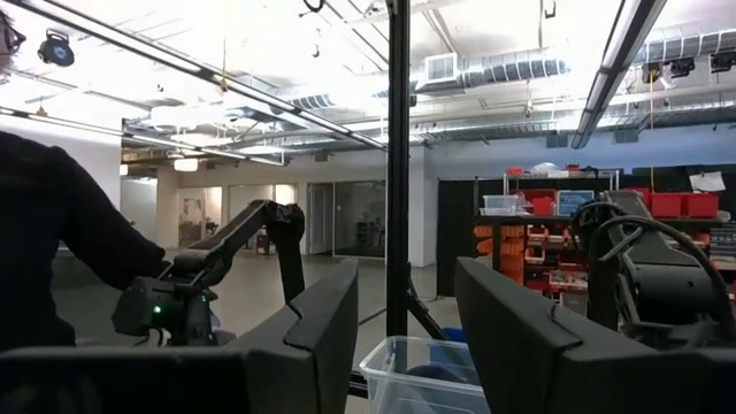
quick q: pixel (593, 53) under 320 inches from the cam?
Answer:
yes
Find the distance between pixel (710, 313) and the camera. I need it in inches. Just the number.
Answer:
12.7
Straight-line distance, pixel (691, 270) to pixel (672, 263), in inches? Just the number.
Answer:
0.6
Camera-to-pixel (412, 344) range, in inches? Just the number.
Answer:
28.7
